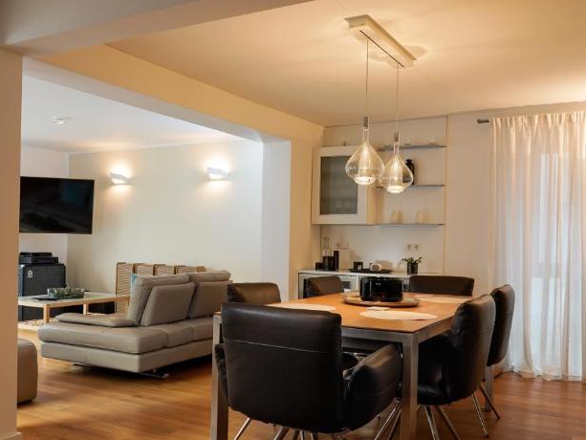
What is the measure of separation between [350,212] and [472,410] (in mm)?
2593

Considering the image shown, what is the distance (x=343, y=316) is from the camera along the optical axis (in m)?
3.21

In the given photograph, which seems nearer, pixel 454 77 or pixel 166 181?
pixel 454 77

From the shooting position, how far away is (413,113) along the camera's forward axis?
20.7ft

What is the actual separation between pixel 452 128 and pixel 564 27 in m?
2.53

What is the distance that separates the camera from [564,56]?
14.7 feet

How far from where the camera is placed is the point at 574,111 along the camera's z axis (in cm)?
585

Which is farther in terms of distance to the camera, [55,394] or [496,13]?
[55,394]

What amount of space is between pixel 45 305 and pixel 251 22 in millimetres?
4771

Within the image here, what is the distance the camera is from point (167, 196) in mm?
8672

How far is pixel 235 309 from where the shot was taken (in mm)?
2565

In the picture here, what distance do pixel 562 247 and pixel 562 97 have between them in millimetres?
1305

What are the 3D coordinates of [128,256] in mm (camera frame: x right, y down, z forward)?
(-2373, 531, 8927)

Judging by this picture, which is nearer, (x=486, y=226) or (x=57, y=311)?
(x=486, y=226)

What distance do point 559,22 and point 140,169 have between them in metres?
6.39

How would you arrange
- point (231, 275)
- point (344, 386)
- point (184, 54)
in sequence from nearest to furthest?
1. point (344, 386)
2. point (184, 54)
3. point (231, 275)

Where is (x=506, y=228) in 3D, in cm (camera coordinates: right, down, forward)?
(198, 8, 608)

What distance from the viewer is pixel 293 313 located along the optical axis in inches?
96.4

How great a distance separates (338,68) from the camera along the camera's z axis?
4.65 meters

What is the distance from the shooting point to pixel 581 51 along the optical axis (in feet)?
14.3

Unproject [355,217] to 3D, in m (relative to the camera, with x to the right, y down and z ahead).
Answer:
(0.62, -0.02, 6.49)

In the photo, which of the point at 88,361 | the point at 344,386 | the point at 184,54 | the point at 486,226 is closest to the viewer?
the point at 344,386

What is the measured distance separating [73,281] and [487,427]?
7082 mm
